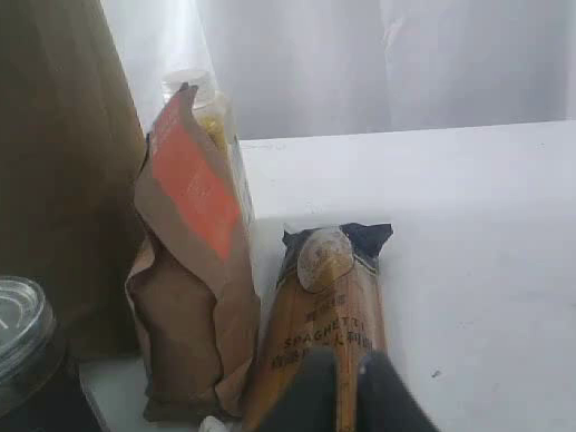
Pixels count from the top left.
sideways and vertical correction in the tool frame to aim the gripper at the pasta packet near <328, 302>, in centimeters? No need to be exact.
Shift 1cm to the left and 9cm down.
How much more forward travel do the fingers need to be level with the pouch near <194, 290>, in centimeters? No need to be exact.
Something like 16cm.
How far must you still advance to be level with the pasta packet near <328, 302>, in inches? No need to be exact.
Approx. 9in.
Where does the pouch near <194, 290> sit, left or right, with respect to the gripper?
Left, that's it.
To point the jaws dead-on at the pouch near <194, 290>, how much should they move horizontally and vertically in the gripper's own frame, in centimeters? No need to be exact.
Go 8cm to the left and 5cm down.
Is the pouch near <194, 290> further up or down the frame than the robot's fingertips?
The pouch near <194, 290> is further up in the frame.
